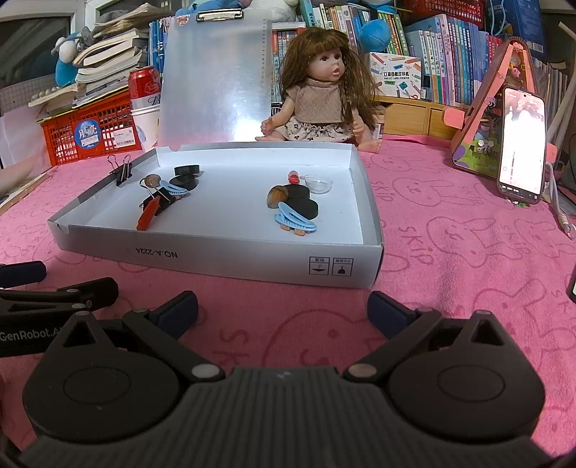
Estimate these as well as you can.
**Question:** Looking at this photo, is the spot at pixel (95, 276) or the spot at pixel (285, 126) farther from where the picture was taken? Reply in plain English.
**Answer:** The farther one is the spot at pixel (285, 126).

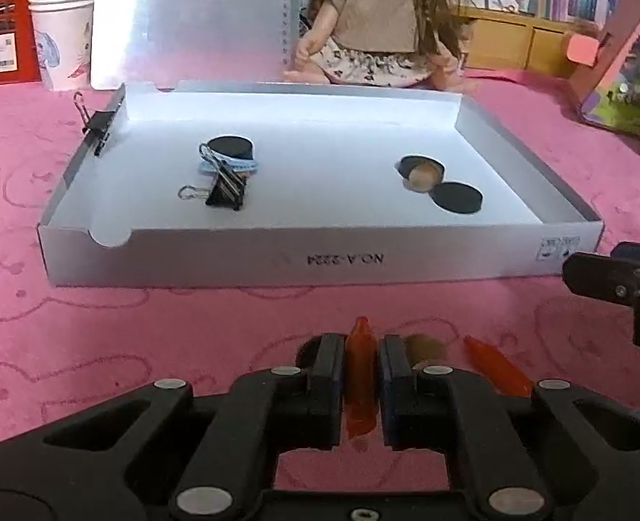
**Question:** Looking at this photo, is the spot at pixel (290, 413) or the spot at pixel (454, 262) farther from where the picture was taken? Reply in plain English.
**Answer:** The farther one is the spot at pixel (454, 262).

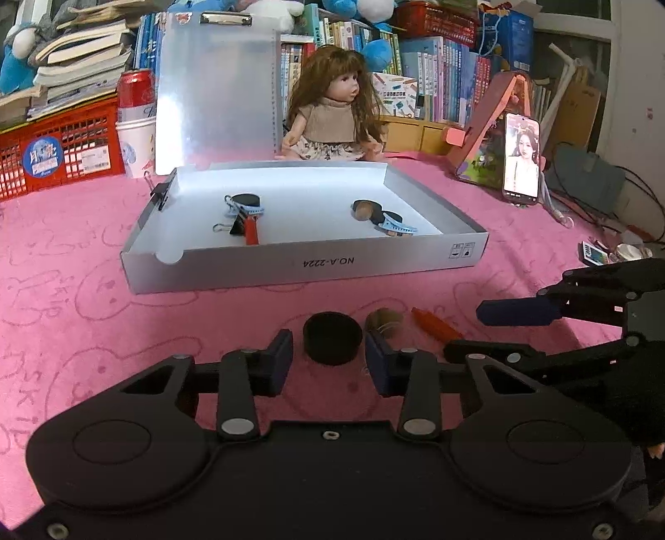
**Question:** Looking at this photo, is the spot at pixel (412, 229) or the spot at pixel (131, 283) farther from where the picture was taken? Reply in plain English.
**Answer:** The farther one is the spot at pixel (412, 229).

